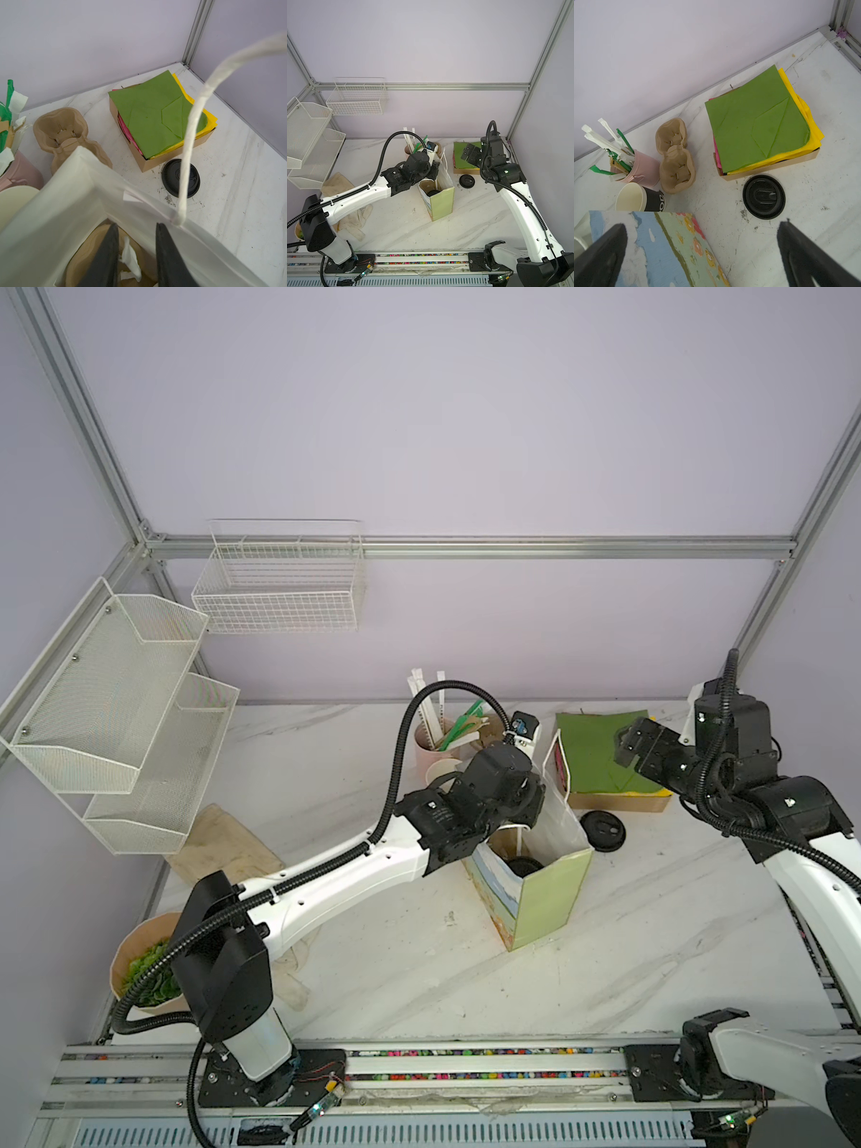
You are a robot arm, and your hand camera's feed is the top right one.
left or right the lidless black cup near (x=644, y=200)	left
closer to fingertips, the cardboard cup holder near (x=675, y=159) vs the loose black lid near (x=764, y=196)	loose black lid
tool tip to the lidless black cup near (x=644, y=200) along axis (inches)	9
